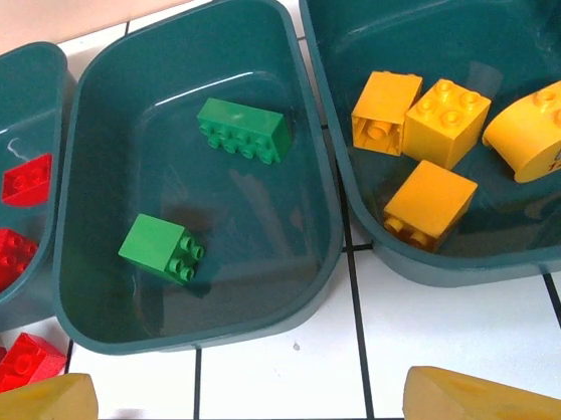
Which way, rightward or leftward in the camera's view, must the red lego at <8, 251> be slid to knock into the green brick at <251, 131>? Rightward
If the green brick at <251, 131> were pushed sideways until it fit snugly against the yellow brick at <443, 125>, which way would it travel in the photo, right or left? Right
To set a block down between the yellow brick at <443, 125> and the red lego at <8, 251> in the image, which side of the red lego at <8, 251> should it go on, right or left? Right
